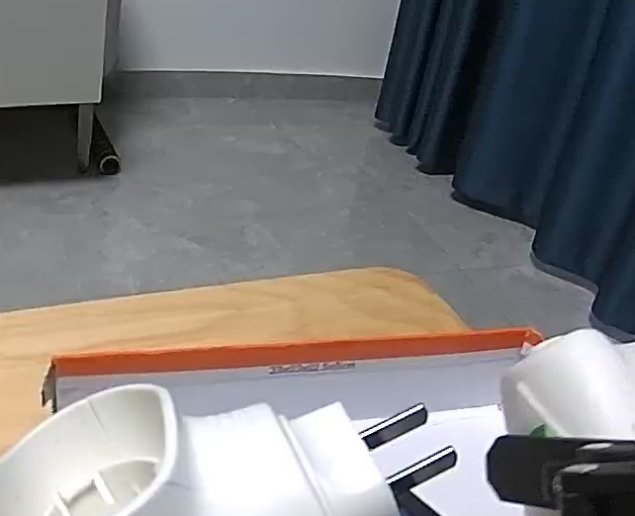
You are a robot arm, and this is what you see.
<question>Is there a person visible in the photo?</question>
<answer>No, there is no person in view.</answer>
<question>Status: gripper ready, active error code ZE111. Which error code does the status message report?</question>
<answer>ZE111</answer>
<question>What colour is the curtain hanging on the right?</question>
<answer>Dark blue</answer>
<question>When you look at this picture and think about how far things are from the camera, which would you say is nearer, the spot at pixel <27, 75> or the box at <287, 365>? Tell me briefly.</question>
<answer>Going with the box at <287, 365>.</answer>
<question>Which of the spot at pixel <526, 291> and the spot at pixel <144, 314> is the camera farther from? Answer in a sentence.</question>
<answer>The spot at pixel <526, 291>, it's more distant.</answer>
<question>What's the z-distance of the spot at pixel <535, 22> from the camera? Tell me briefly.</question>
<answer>Roughly 130.0 cm.</answer>
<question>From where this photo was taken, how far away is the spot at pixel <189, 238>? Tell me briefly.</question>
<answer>Close to 118.4 cm.</answer>
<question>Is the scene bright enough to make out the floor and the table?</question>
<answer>Yes, the lighting is bright enough to see both clearly.</answer>
